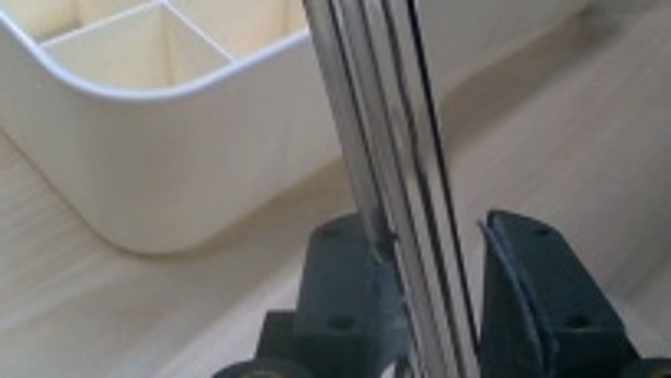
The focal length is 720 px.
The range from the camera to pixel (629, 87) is 33.3 cm.
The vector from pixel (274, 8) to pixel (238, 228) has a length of 9.2 cm.
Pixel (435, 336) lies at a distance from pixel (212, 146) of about 12.7 cm.
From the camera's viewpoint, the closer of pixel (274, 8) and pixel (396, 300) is pixel (396, 300).
